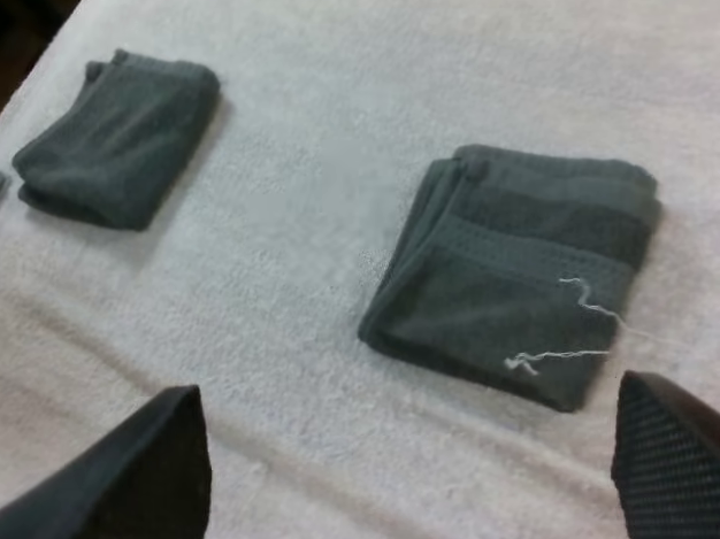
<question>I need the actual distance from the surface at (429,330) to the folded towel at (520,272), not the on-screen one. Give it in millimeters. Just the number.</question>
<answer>67</answer>
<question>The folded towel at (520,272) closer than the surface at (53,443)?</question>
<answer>yes</answer>
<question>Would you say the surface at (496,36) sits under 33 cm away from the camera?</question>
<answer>no</answer>
